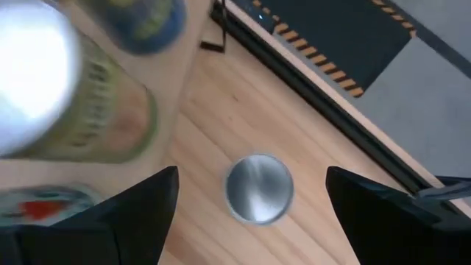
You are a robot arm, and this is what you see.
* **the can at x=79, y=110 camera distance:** 93 mm.
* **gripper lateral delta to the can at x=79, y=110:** Left by 72 mm.
